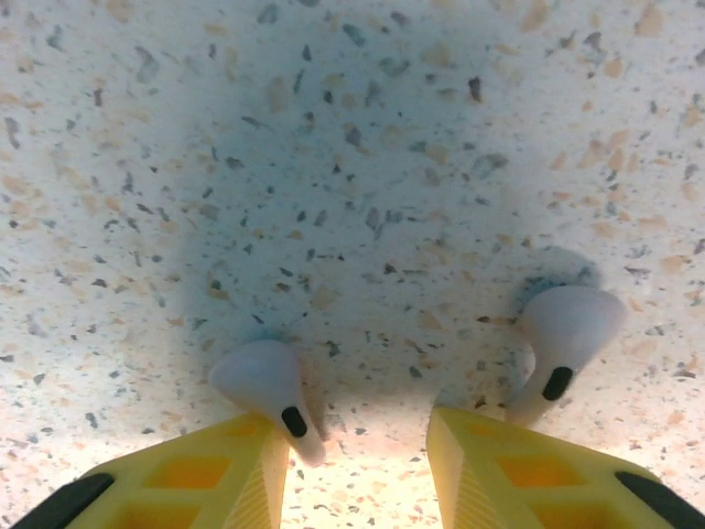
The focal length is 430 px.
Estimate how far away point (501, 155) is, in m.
0.070
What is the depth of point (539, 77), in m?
0.065
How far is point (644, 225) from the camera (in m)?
0.072
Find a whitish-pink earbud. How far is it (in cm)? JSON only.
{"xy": [568, 322], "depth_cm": 6.9}
